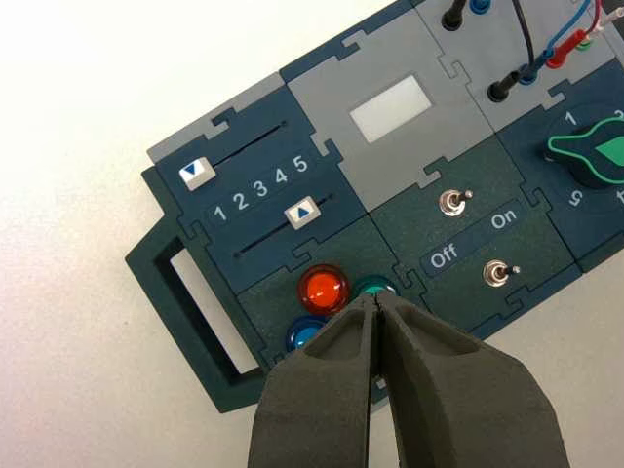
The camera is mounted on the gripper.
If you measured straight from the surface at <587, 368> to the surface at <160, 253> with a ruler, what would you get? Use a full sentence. The estimated distance from the surface at <160, 253> to the surface at <587, 368> is 34.9 centimetres.
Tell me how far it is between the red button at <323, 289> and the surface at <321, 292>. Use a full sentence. The straight-line distance between the red button at <323, 289> and the surface at <321, 292> is 0.2 centimetres.
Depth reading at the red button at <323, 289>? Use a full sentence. The red button at <323, 289> has a depth from the camera of 26.1 centimetres.
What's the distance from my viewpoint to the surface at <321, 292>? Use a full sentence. In camera coordinates, the surface at <321, 292> has a depth of 26.1 centimetres.
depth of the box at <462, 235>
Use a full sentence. The box at <462, 235> has a depth from the camera of 26.7 centimetres.
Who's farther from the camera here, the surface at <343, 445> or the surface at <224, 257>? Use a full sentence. Of the pair the surface at <343, 445> and the surface at <224, 257>, the one farther out is the surface at <224, 257>.
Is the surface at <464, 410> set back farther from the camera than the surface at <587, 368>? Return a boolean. false
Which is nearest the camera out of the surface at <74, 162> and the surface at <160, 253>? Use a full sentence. Measured from the camera, the closer of the surface at <74, 162> and the surface at <160, 253> is the surface at <160, 253>.
